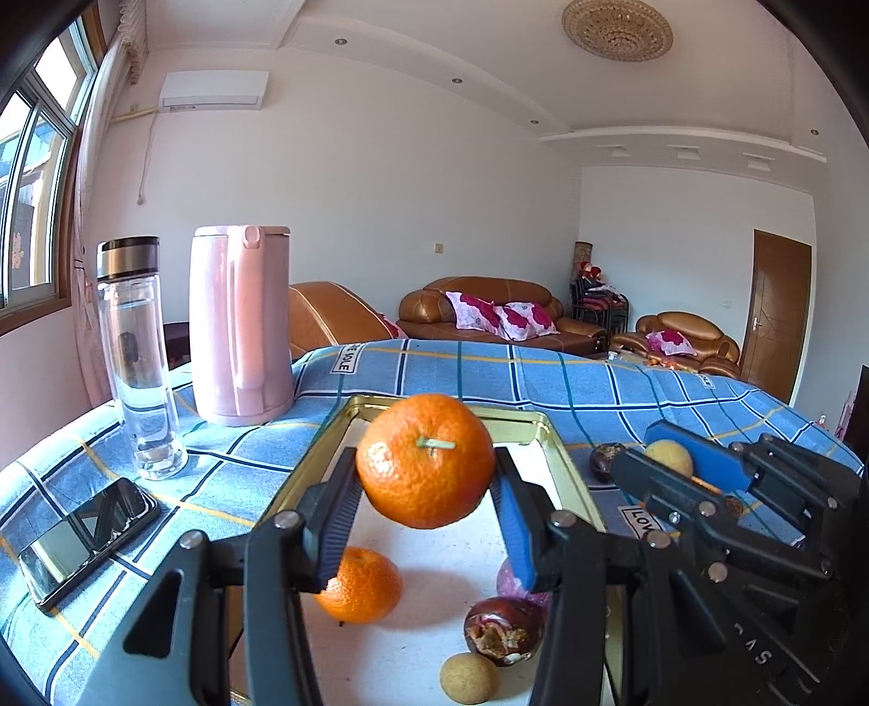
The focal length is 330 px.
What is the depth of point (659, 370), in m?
0.46
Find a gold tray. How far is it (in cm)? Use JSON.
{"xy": [523, 427], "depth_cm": 32.1}
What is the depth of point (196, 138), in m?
1.44
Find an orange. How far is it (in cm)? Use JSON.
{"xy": [427, 456], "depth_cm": 9.2}
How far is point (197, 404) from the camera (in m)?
0.34
